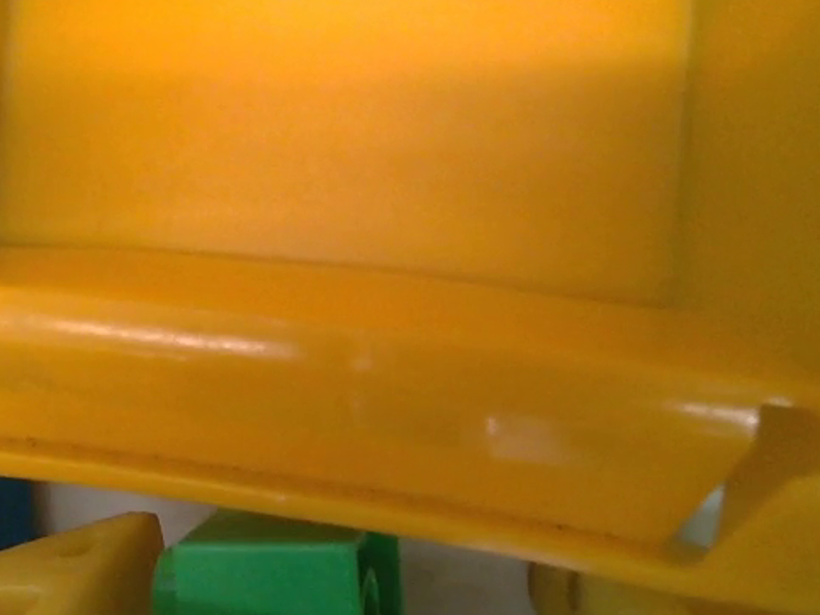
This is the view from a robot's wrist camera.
Straight-line range from the fingertips to the small green studded plastic brick: 0.026 m.
Depth aside, aligning with the orange-yellow plastic bin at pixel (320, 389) needs a move of 0.003 m left and 0.043 m up.
The z-distance from the camera to the orange-yellow plastic bin is 0.052 m.
